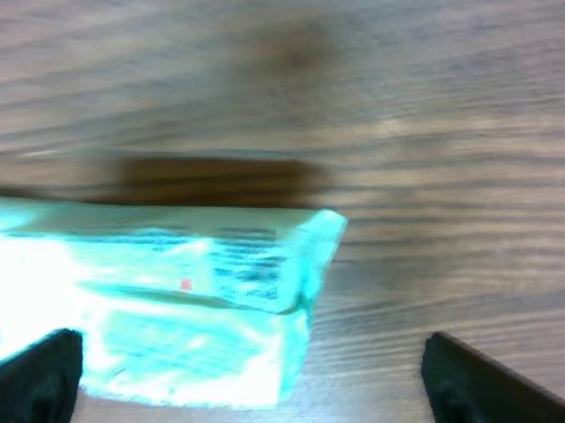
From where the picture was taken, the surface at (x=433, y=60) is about 12cm away.
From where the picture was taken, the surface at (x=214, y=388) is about 13cm away.
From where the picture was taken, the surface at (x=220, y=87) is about 12cm away.
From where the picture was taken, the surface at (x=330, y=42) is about 11cm away.
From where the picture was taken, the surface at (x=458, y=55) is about 12cm away.
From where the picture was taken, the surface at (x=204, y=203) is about 13cm away.
